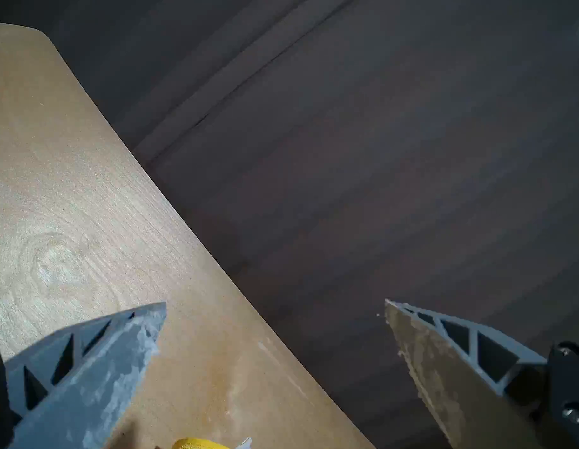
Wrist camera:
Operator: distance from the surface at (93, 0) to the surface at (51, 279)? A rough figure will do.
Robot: about 100 centimeters
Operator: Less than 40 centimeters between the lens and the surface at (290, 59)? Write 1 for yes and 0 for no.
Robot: 0
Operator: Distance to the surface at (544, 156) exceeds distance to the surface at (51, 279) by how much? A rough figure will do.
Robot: about 60 centimeters
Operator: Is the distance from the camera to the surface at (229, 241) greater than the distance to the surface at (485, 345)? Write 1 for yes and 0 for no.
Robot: 1
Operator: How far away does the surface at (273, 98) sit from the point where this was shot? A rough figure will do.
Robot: about 83 centimeters
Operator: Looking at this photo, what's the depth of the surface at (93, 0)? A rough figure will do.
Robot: about 77 centimeters
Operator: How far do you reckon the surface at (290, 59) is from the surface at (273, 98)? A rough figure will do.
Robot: about 11 centimeters
